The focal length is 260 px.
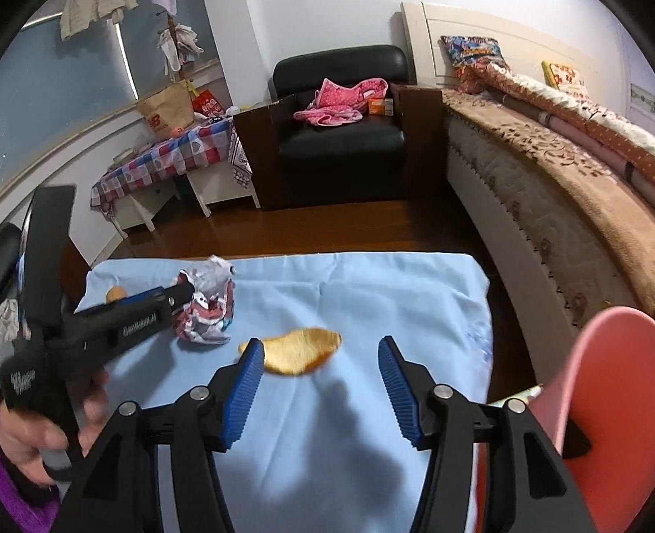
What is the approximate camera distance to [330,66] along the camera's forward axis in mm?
1194

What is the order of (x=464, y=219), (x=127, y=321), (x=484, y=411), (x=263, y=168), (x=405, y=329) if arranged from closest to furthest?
(x=484, y=411) < (x=127, y=321) < (x=405, y=329) < (x=464, y=219) < (x=263, y=168)

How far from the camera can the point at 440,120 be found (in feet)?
2.939

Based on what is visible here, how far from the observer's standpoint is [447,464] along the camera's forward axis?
1.76 inches

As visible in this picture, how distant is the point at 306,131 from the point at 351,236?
0.559 m

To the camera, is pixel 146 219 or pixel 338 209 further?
pixel 146 219

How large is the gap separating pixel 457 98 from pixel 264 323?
1255 millimetres

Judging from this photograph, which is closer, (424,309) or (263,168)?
(424,309)

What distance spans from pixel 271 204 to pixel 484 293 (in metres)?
1.263

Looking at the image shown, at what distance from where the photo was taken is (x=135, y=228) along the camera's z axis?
1.699 meters

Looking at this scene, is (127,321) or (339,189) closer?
(127,321)

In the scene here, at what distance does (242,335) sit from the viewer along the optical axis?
199 mm

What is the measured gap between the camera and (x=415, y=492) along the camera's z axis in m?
0.097

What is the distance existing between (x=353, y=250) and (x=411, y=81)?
1.162 m

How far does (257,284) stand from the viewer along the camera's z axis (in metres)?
0.227

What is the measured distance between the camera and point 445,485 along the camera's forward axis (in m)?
0.039

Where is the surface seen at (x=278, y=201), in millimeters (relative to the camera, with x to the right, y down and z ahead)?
(-250, -336, 1295)

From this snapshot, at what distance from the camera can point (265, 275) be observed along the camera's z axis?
0.233 meters

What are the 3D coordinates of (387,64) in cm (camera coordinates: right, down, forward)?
(35.1, -118.4, 114.7)

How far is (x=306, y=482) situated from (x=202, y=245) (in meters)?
1.345

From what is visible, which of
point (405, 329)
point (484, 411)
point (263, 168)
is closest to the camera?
point (484, 411)

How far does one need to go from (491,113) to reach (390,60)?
0.858 m

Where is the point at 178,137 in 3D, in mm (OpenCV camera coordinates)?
(-791, -699, 1098)
